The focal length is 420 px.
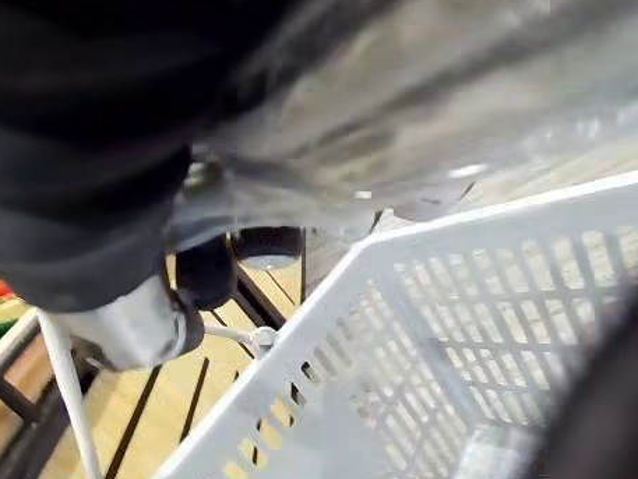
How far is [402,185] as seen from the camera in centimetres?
8.8

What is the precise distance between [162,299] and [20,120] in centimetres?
5.6

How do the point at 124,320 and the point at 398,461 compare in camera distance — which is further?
the point at 398,461

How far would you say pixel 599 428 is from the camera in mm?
147

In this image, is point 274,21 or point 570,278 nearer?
point 274,21

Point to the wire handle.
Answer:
(76, 423)

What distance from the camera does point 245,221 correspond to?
0.094m

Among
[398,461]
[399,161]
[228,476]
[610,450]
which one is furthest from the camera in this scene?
[398,461]

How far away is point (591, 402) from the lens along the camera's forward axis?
16.3cm

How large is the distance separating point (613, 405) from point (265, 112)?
0.491 ft

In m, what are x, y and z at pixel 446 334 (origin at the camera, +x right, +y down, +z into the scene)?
(0.093, 0.071, 0.321)

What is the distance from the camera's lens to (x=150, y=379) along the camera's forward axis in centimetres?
68.7

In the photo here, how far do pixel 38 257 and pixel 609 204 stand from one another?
23.3 cm

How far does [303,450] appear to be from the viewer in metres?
0.242

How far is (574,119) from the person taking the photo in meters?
0.071

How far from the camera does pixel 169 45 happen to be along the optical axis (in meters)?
0.055

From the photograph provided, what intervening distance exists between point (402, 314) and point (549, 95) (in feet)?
0.880

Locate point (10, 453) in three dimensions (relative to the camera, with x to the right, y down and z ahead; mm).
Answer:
(-353, 245, 433)
